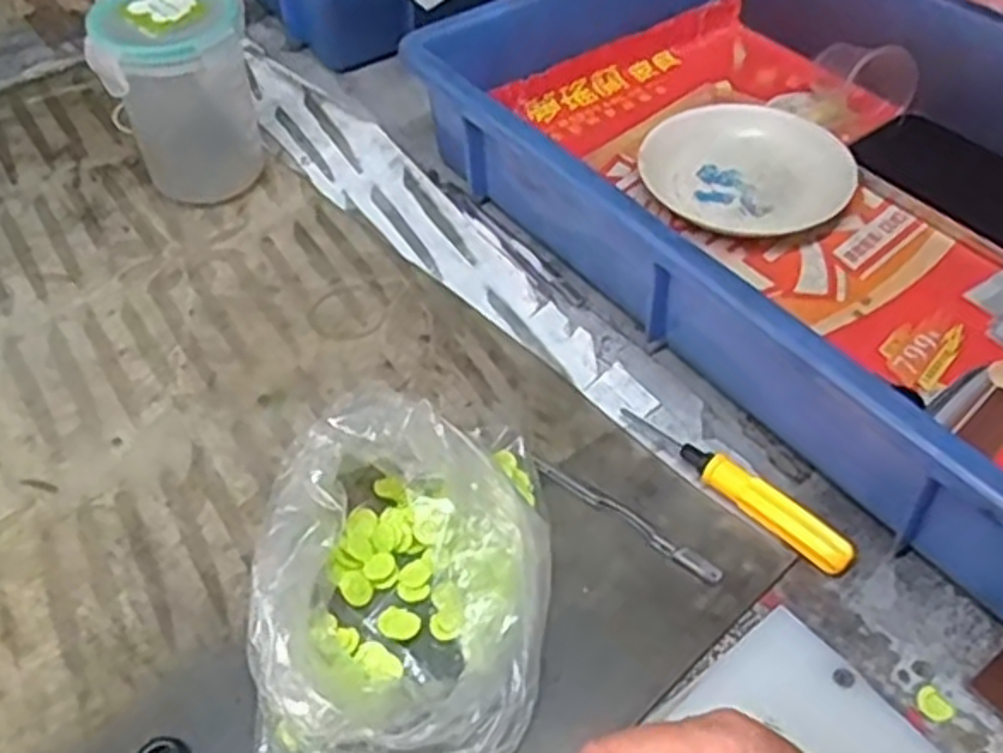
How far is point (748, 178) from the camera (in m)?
0.561
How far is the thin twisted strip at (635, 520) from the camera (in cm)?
41.3
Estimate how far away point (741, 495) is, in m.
0.413
